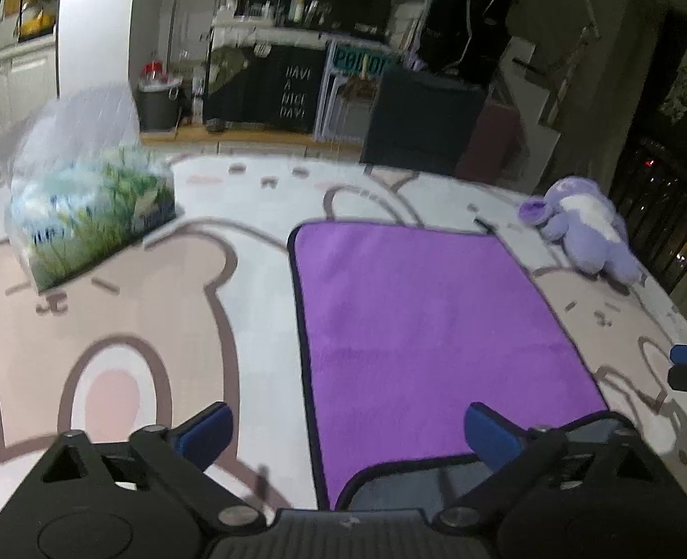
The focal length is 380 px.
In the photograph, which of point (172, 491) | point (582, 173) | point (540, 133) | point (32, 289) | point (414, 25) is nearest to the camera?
point (172, 491)

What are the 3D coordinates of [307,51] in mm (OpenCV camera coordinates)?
(-190, -1193, 1699)

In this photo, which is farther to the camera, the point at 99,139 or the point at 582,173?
the point at 582,173

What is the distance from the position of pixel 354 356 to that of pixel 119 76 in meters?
2.00

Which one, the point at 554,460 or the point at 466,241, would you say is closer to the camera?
the point at 554,460

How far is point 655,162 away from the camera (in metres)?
2.06

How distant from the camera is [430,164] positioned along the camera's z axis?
1267mm

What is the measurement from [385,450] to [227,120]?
6.734 feet

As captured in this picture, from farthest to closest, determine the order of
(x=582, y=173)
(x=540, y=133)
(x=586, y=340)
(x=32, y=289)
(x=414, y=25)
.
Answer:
(x=582, y=173), (x=540, y=133), (x=414, y=25), (x=586, y=340), (x=32, y=289)

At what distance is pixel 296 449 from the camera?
22.1 centimetres

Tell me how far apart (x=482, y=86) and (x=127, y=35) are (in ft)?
6.23

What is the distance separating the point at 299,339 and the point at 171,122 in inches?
79.17

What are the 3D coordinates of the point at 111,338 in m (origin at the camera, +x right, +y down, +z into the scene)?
(-0.182, 0.042, 0.253)

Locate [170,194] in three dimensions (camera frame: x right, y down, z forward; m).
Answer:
(-0.181, -0.093, 0.362)

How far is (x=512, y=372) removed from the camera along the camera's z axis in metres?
0.30

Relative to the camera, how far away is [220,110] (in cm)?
184.2

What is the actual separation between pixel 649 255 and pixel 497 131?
5.477 ft

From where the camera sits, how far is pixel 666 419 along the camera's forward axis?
298 mm

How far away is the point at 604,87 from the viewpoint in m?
2.23

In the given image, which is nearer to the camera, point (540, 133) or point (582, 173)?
point (540, 133)

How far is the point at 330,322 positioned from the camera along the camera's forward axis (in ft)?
1.00

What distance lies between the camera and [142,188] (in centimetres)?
31.6

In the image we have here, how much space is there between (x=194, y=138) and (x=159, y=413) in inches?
76.43
